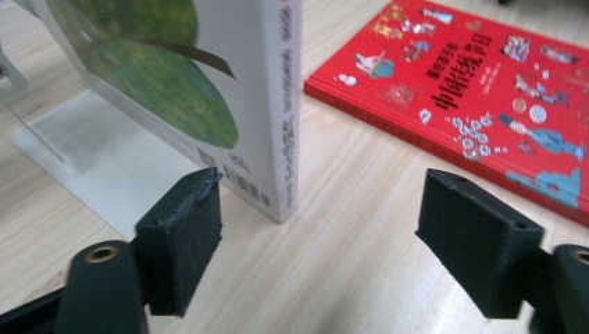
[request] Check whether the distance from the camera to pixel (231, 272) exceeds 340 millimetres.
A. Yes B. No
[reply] B
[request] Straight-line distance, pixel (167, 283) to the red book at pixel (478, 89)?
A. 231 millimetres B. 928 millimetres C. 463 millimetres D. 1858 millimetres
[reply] A
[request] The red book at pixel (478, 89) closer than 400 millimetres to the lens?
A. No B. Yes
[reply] B
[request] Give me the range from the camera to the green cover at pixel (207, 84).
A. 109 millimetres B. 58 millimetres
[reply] A
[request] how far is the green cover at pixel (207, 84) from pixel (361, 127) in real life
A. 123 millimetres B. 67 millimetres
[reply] A
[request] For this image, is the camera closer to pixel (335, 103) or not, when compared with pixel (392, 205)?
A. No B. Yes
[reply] A
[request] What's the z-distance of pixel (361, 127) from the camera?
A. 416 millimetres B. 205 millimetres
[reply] B
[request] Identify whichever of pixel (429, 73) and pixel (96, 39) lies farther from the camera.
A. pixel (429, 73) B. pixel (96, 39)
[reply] A
